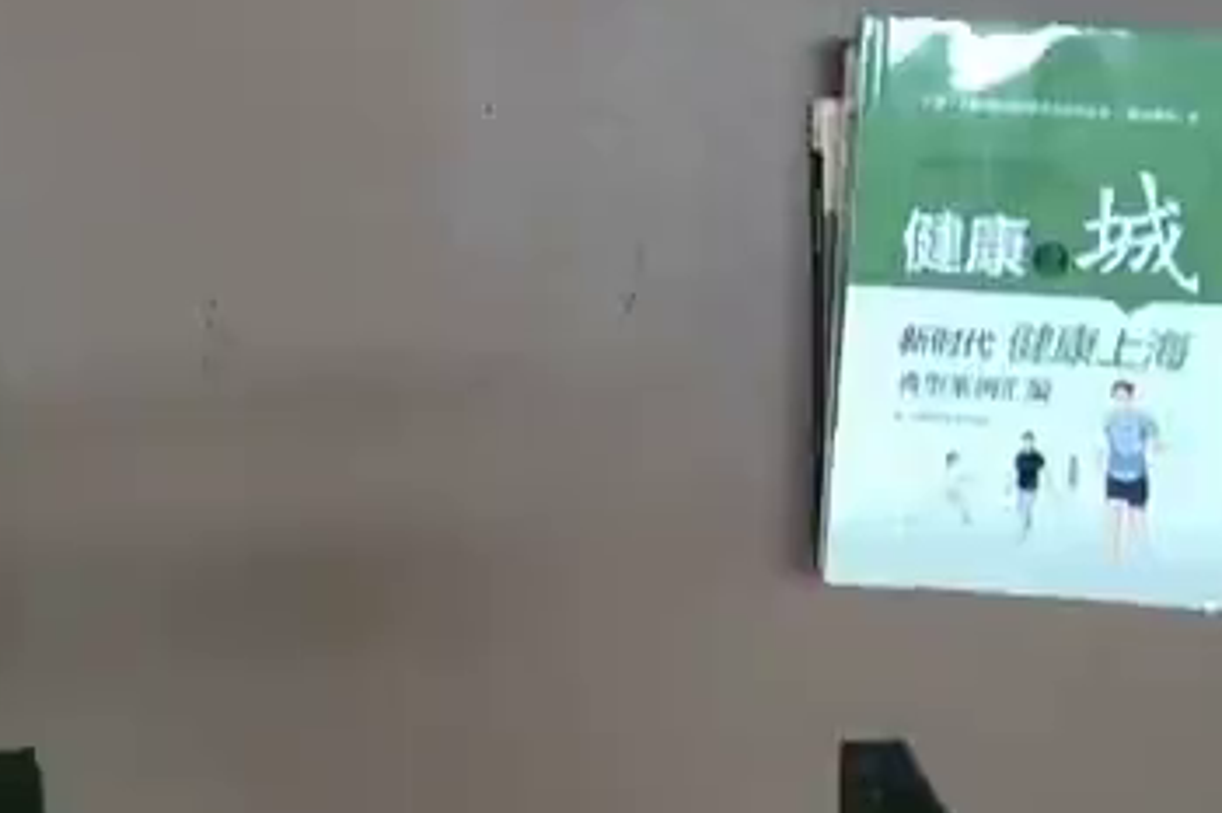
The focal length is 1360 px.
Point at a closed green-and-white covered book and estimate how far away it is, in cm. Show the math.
Location: (1038, 308)
Edge pixels: (1009, 595), (1051, 21)
Apparent span = √((1051 - 1009)² + (595 - 21)²) = 576 px
Physical span ≈ 24.2 cm
Distance = focal length × physical span / apparent span = 1360 × 24.2 / 576 = 57.1 cm
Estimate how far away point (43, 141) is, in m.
0.610
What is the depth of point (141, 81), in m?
0.608
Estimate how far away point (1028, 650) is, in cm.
61.3
